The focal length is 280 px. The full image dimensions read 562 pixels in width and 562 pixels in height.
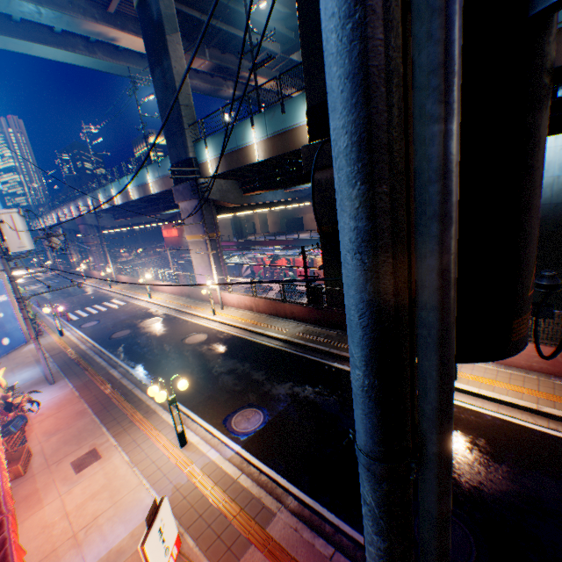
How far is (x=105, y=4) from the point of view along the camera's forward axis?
23516 millimetres

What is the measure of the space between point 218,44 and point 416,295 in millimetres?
41015

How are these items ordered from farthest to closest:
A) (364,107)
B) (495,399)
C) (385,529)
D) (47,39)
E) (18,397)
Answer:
(47,39) → (18,397) → (495,399) → (385,529) → (364,107)

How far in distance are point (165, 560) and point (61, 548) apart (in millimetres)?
3194

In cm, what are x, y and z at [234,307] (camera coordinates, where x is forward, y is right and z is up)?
(1983, -332, -189)

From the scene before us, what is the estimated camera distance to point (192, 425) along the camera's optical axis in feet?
30.9

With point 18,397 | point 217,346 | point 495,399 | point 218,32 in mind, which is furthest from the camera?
point 218,32

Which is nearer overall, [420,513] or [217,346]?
[420,513]

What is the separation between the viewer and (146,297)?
2636 cm

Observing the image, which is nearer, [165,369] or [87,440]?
[87,440]

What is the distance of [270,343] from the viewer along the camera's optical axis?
47.1 feet

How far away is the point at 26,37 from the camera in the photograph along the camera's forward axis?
24.3 m

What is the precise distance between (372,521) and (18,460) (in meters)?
12.2

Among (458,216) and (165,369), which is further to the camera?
(165,369)

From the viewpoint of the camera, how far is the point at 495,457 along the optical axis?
6.91 metres

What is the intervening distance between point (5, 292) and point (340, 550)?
2243cm

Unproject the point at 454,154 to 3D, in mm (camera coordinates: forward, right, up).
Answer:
(812, 501, 367)

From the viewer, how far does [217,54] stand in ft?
106

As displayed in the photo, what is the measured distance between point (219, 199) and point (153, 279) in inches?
450

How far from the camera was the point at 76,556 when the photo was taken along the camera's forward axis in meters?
5.88

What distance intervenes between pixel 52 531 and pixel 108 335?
13957 millimetres

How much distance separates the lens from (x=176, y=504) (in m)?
6.66

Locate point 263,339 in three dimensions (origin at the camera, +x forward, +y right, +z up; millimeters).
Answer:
(14914, -909, -3099)
